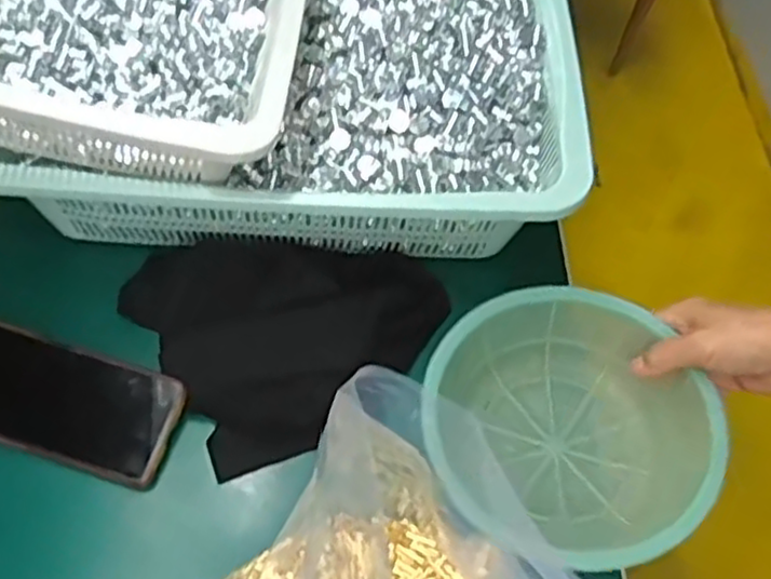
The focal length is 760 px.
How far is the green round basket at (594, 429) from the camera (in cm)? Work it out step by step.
Endpoints: (422, 429), (729, 429)
Physical size ~ 21.0 cm
Apparent size = 729 - 422 = 307 px
Distance from the camera = focal length * physical size / apparent size = 760 * 21.0 / 307 = 52.0 cm
